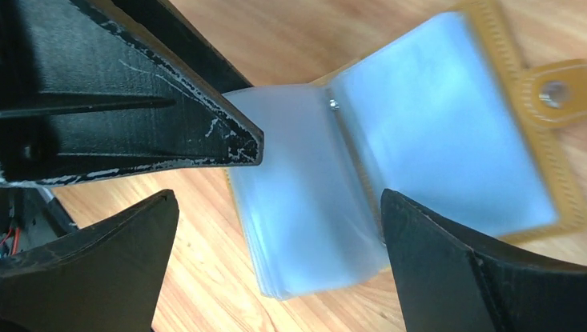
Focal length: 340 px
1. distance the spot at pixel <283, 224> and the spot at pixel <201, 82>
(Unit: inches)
Roughly 2.7 in.
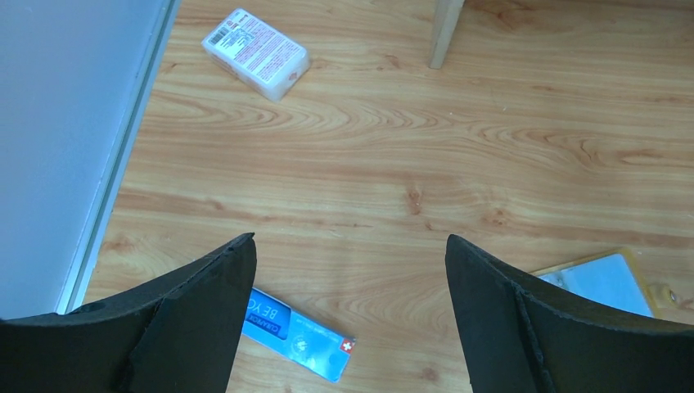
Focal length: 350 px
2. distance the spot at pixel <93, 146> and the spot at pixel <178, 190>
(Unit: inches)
Roughly 5.5 in.
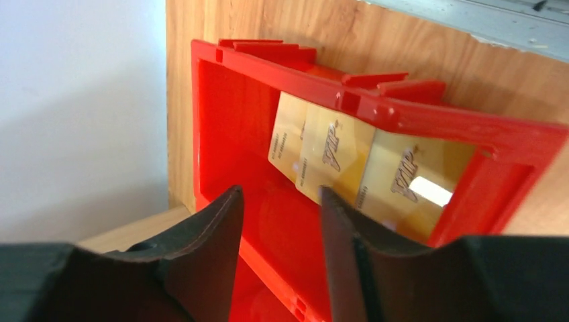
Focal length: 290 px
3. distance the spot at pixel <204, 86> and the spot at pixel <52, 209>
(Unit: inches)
Roughly 16.6 in.
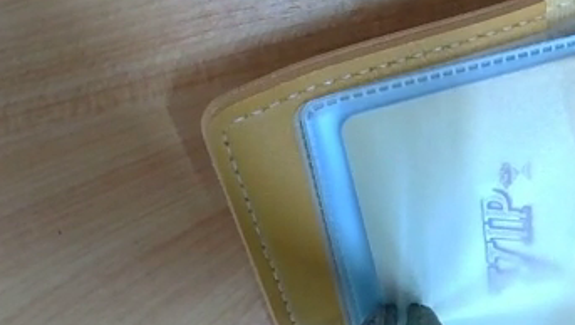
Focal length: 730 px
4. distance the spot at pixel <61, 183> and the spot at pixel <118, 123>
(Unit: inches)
Roughly 0.5 in.
